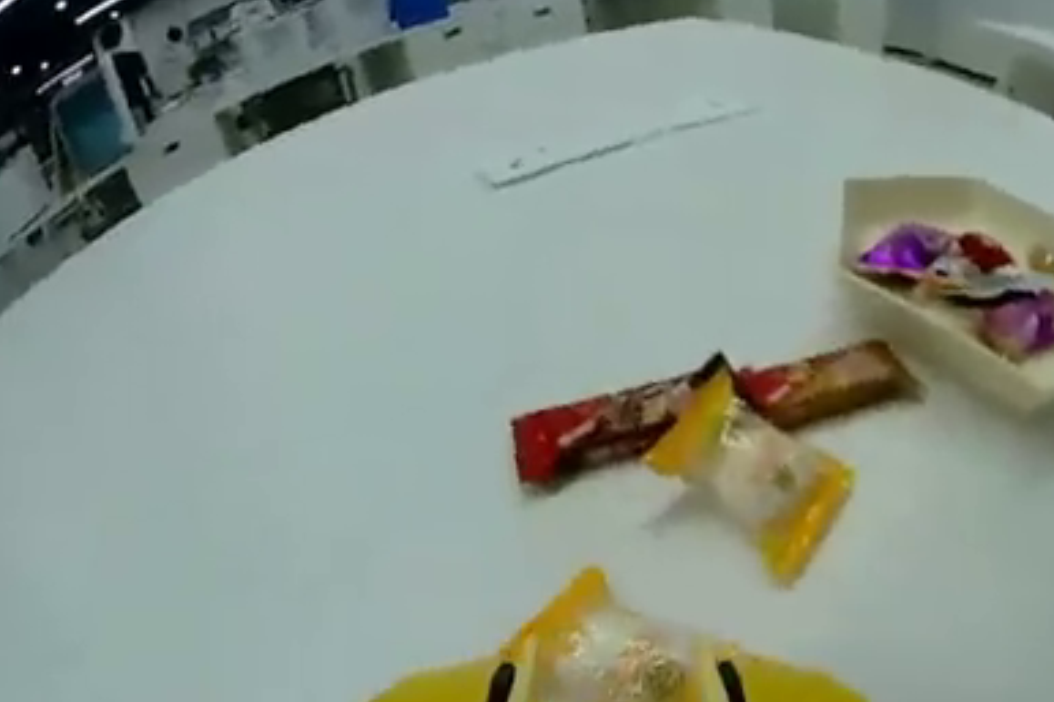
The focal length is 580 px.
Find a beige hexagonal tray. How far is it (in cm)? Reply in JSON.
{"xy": [913, 323], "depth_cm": 23.5}
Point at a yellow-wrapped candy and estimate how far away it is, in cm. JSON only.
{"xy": [774, 482], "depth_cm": 19.0}
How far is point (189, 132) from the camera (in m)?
1.487
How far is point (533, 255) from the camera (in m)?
0.350
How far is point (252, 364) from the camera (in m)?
0.310
